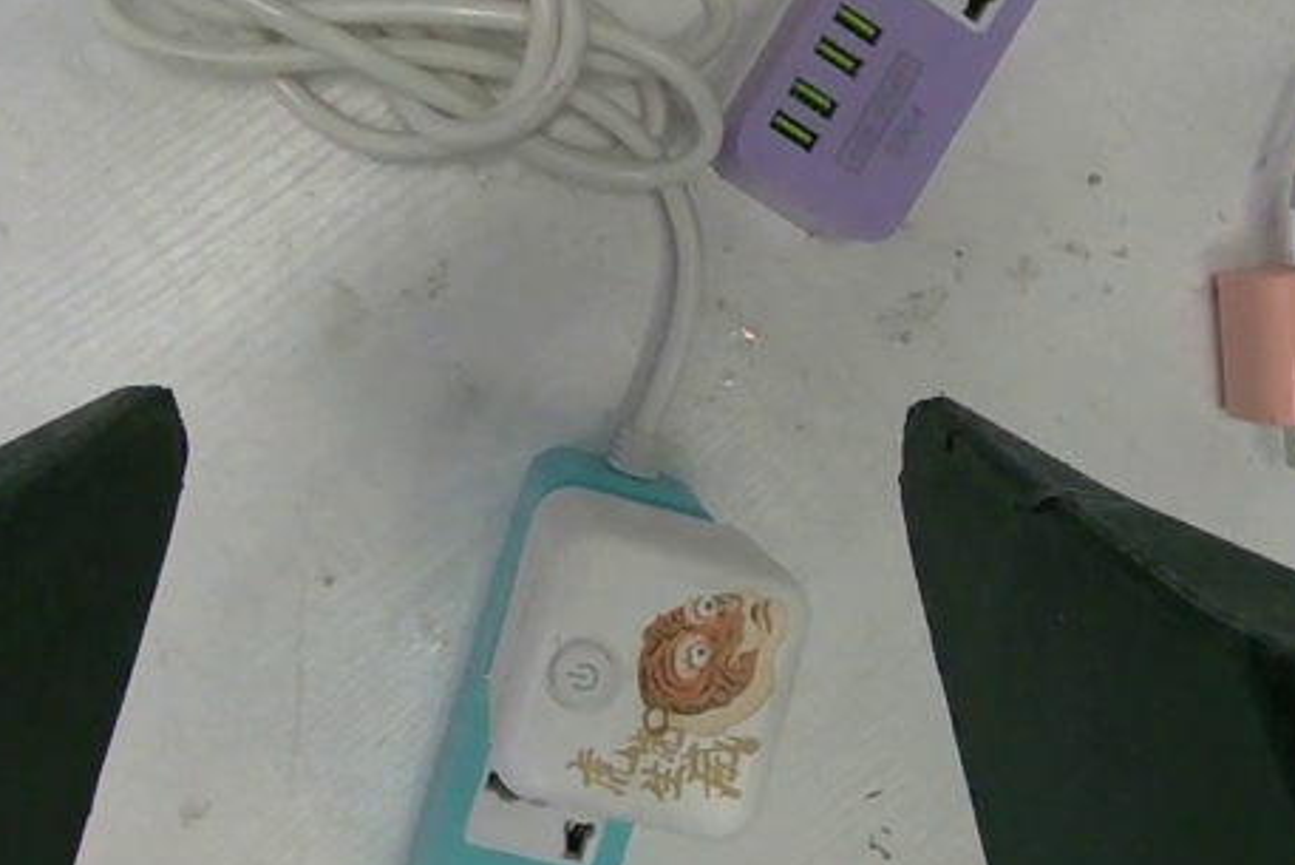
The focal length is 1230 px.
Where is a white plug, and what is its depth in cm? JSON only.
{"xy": [641, 679], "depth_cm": 24.7}
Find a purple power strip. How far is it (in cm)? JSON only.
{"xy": [865, 83], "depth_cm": 30.9}
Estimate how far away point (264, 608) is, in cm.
32.7
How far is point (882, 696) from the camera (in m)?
0.349
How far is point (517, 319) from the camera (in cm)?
33.2
